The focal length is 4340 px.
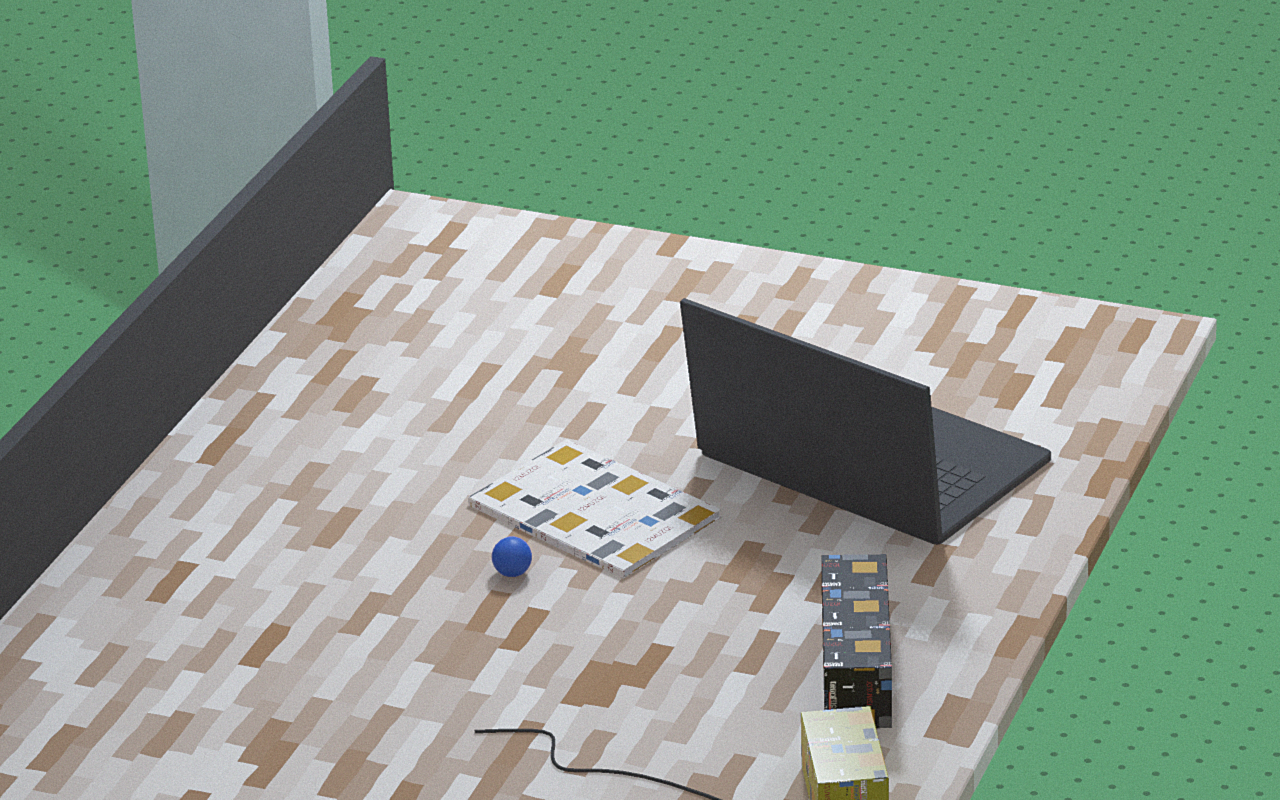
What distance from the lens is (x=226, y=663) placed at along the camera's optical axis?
14.632 ft

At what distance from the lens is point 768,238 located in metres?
6.805

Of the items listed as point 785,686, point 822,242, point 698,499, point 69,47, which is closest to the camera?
point 785,686

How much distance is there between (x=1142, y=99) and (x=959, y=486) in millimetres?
2605

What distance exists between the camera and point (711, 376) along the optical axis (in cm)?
469.6

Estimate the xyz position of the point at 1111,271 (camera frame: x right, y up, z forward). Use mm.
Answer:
(725, 198, 6680)

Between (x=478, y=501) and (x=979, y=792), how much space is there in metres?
1.101

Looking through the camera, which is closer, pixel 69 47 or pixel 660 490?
pixel 660 490

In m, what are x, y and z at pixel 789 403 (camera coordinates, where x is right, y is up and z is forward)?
(0.160, -0.004, 4.636)

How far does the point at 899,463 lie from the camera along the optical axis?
15.006 feet

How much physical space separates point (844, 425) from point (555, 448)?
1.187 feet

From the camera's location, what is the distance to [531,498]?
4.696 metres

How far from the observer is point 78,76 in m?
7.372

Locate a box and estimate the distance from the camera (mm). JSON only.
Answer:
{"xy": [842, 755], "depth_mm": 4177}

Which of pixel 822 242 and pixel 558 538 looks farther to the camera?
pixel 822 242

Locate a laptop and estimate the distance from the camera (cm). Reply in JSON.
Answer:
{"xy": [843, 429], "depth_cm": 460.2}

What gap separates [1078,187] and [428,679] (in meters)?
2.729

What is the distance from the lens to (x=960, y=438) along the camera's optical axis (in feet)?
15.659

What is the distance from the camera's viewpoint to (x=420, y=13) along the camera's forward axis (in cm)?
754.3
